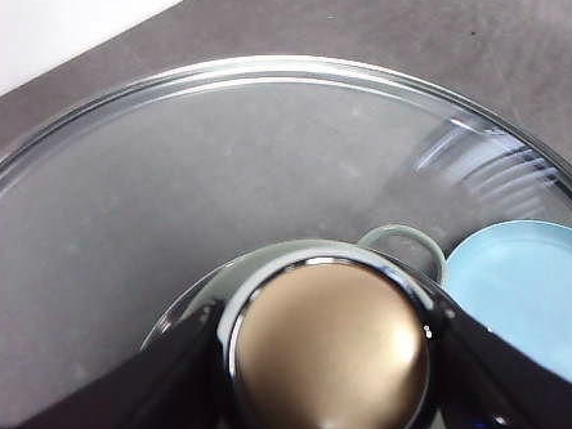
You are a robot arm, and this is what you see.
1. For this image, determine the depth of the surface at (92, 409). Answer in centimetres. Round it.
Roughly 9cm from the viewpoint.
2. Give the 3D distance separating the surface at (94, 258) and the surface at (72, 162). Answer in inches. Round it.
About 5in.
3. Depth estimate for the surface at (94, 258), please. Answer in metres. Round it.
The camera is 0.59m from the surface at (94, 258).
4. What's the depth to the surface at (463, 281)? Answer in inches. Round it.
Looks like 21in.
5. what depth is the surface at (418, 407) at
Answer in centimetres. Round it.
10cm from the camera.
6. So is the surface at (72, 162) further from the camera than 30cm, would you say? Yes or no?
yes
